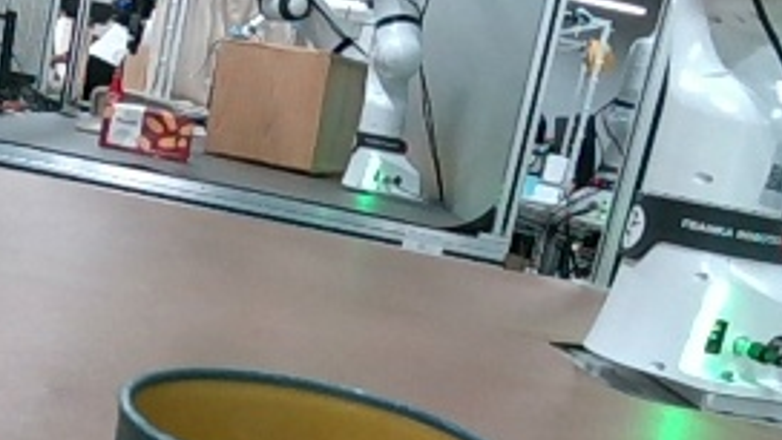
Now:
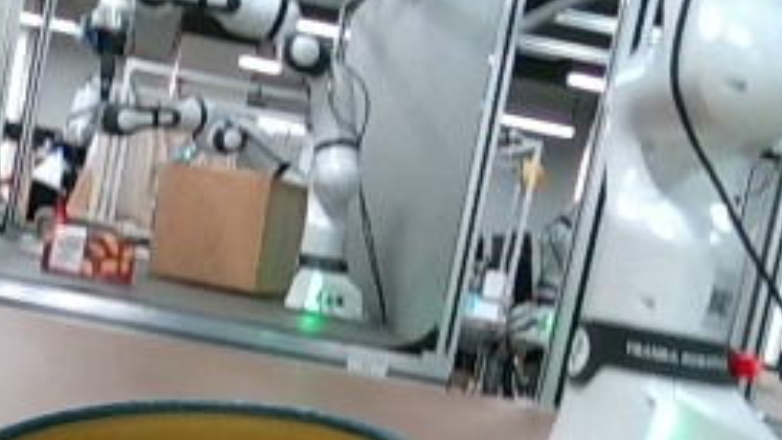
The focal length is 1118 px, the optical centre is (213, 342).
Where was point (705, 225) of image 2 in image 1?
[769, 101]
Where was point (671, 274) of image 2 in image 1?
[731, 149]
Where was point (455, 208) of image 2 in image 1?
[517, 88]
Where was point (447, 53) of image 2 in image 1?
out of view
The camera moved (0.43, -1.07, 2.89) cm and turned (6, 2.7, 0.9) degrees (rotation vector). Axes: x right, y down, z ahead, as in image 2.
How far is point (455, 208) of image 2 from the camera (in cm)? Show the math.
Match in image 1: (517, 88)
Lens distortion: small
Corrected for the turn = (517, 88) rotated by (-6, -2.7, -0.9) degrees = (453, 207)
Shift in x = 453 - 455 = -2 px, too small to triangulate
Depth: about 240.1 cm
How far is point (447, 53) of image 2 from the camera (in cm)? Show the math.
Match in image 1: out of view, so can't triangulate
Depth: about 258.5 cm
